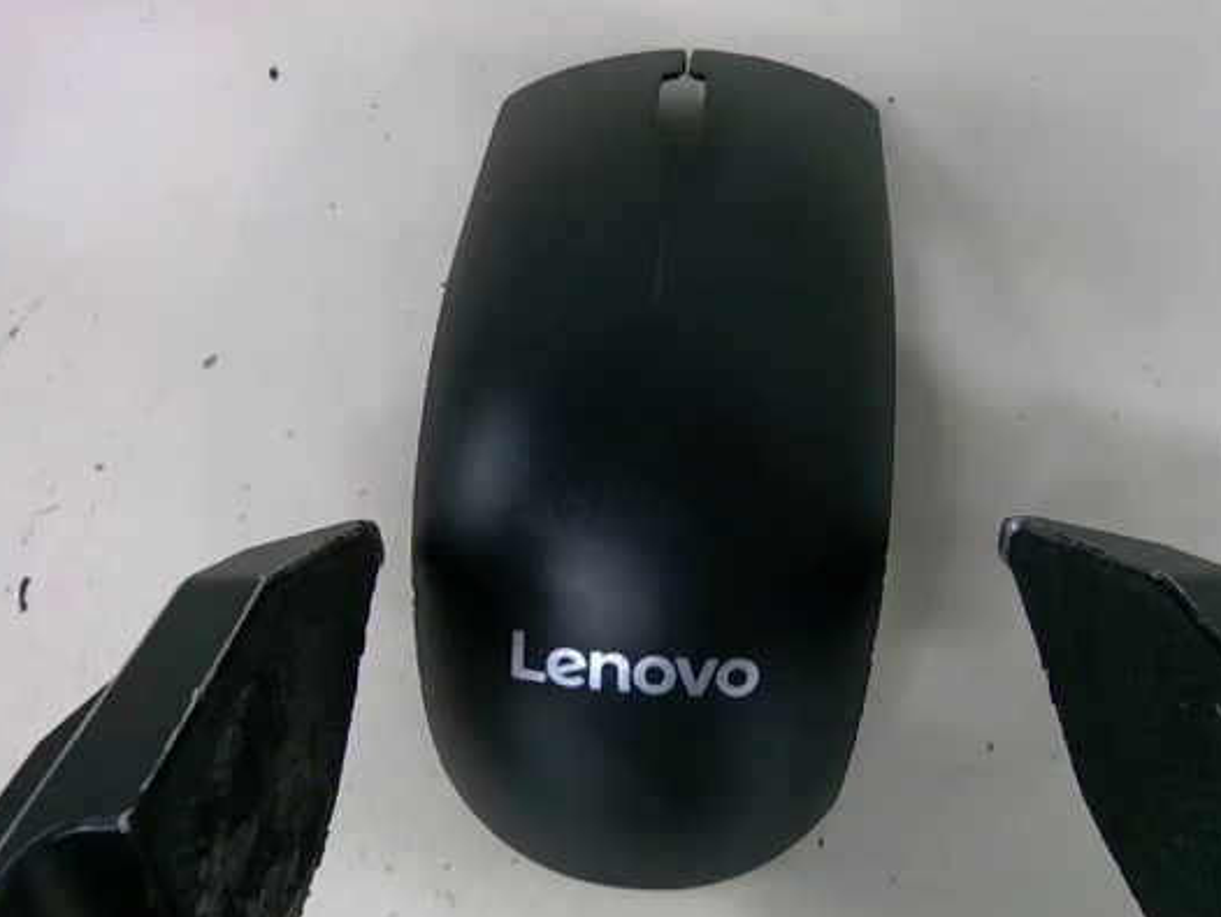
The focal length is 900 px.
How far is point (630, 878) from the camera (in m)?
0.101
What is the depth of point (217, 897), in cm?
6.3
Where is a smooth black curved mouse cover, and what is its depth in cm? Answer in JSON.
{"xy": [658, 446], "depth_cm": 9.7}
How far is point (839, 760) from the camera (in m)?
0.101
